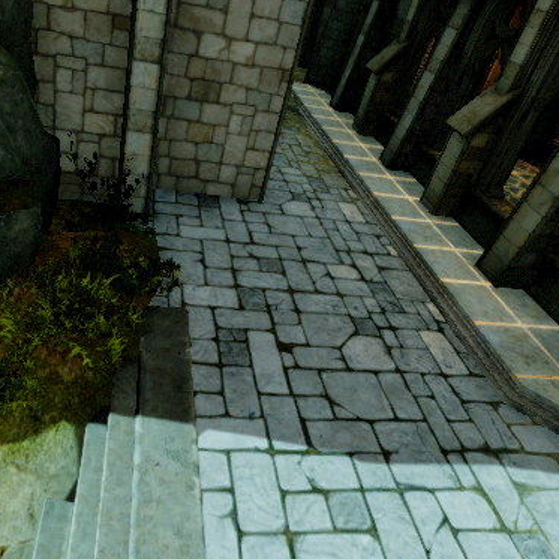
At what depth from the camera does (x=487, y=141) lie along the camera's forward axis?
1068 cm

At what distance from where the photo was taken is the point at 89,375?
19.4ft

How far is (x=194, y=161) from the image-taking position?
9.85m

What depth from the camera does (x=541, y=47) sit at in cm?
955

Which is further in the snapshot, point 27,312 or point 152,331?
point 152,331

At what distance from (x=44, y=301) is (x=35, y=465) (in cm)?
196

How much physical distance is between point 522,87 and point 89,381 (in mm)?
9767

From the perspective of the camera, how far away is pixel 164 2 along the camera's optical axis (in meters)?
7.01

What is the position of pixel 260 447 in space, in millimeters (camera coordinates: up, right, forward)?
(-1910, -275, 5809)

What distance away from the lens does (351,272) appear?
9.32m

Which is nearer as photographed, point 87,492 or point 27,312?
point 87,492

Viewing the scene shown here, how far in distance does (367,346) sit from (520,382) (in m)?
2.13

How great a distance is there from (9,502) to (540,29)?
11.5 meters

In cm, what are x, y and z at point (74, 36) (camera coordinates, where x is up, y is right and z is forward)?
(406, -344, 726)

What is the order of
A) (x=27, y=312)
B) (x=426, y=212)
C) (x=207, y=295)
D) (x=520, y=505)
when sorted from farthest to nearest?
(x=426, y=212)
(x=207, y=295)
(x=520, y=505)
(x=27, y=312)

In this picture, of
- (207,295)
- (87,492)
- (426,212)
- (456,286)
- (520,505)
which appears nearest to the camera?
(87,492)

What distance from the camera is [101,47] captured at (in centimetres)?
745

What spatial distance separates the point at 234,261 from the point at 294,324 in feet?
5.67

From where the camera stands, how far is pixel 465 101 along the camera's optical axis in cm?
1265

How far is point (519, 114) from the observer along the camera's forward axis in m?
10.1

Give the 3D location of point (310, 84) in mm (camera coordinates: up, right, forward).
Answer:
(8157, 1218, 19491)

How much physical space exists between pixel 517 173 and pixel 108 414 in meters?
12.5

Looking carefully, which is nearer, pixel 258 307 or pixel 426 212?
pixel 258 307
